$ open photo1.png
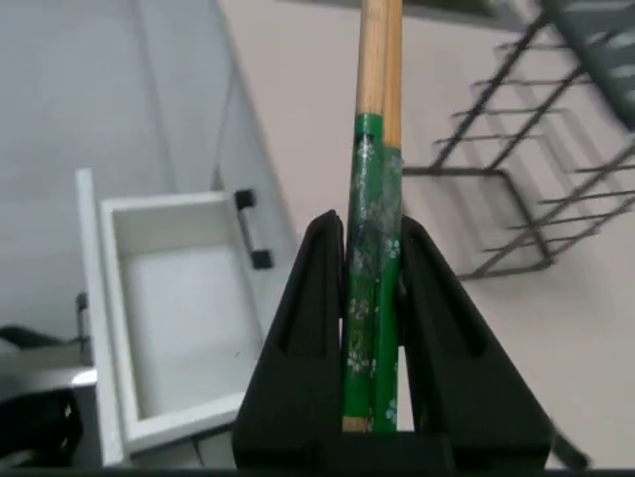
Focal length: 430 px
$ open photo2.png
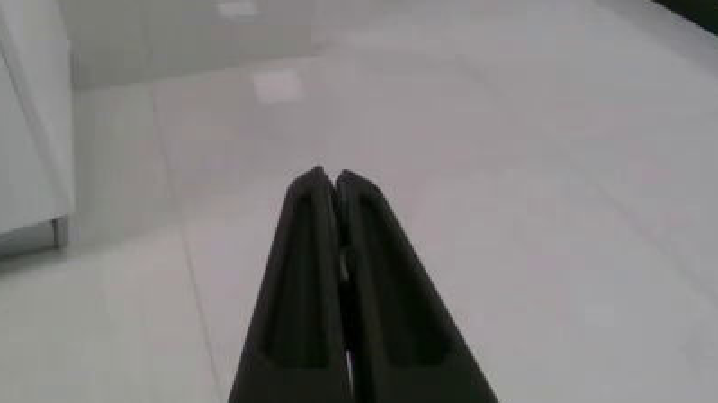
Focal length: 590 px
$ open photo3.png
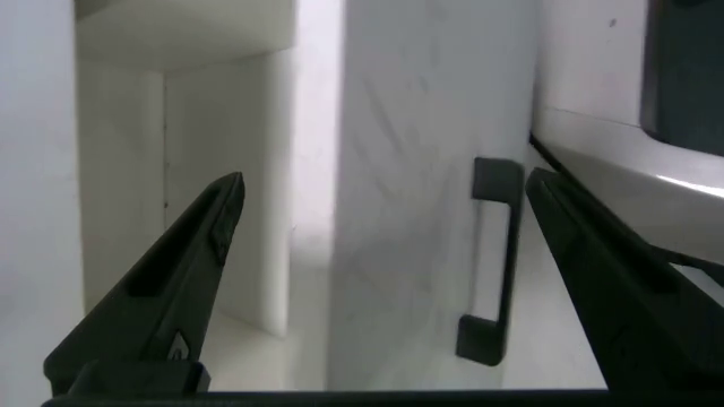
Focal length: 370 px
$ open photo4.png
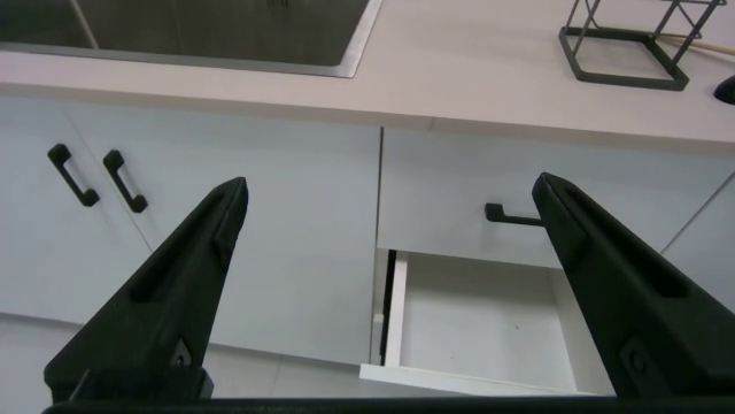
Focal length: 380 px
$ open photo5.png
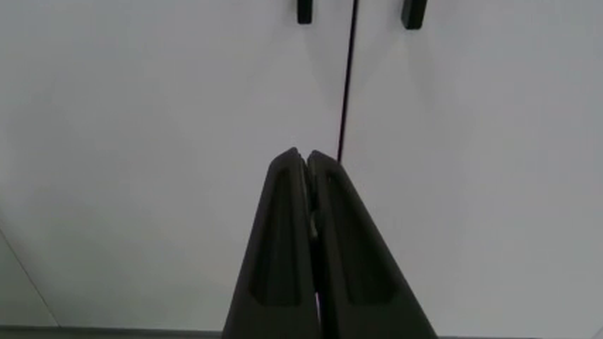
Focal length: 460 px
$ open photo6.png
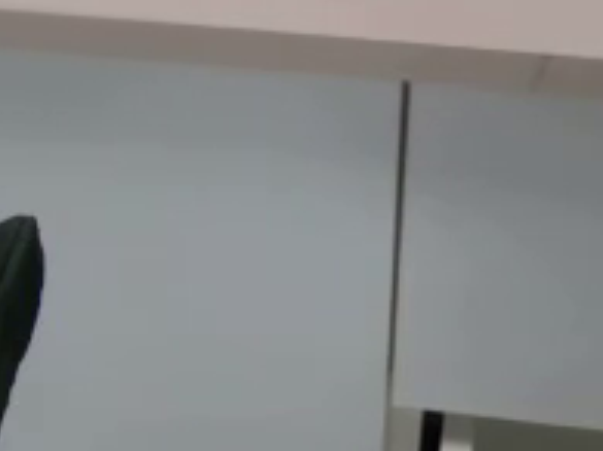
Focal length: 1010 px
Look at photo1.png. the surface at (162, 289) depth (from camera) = 67 cm
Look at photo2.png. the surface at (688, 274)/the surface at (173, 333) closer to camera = the surface at (173, 333)
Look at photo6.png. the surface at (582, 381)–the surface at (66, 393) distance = 28 cm
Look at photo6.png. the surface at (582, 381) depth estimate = 49 cm
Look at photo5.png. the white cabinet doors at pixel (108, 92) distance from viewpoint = 38 cm
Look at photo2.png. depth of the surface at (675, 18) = 147 cm
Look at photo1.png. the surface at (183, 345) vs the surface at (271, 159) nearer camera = the surface at (271, 159)
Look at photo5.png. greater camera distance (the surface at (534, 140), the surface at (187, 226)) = the surface at (187, 226)
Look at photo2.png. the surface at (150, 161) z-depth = 104 cm
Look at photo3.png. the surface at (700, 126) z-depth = 31 cm
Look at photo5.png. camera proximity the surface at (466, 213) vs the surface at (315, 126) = the surface at (315, 126)
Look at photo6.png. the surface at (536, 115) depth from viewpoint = 39 cm
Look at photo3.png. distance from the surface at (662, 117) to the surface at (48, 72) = 44 cm
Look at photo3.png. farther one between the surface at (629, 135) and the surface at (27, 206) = the surface at (629, 135)
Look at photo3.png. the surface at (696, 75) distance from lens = 32 cm
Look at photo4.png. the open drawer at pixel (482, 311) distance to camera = 65 cm
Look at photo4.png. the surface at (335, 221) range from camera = 50 cm
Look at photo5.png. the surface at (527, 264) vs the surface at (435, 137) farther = the surface at (527, 264)
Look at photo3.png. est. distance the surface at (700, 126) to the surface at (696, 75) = 4 cm
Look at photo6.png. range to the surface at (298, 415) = 53 cm
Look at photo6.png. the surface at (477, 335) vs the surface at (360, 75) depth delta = 10 cm
